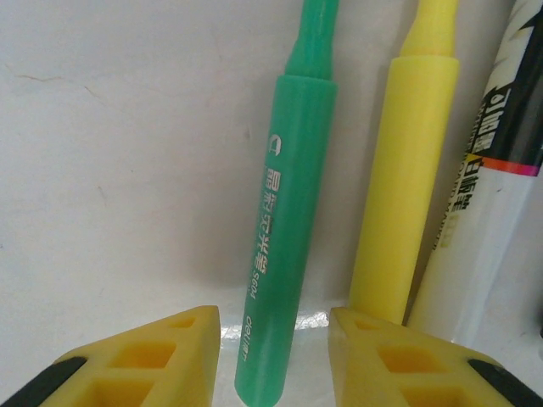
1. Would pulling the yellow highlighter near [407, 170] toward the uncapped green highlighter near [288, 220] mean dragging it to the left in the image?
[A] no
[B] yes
[B] yes
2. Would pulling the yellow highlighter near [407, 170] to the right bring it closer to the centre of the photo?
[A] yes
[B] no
[B] no
